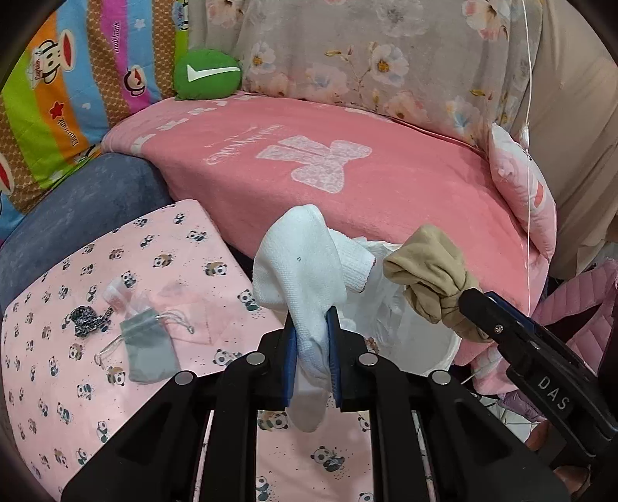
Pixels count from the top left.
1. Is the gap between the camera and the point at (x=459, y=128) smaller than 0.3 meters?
nope
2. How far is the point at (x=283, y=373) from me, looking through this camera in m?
0.073 meters
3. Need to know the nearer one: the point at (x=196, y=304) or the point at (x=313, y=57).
the point at (x=196, y=304)
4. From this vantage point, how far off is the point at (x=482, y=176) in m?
0.591 meters
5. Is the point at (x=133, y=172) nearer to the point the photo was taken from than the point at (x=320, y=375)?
nope
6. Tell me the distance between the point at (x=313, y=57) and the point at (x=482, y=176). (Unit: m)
0.780 meters
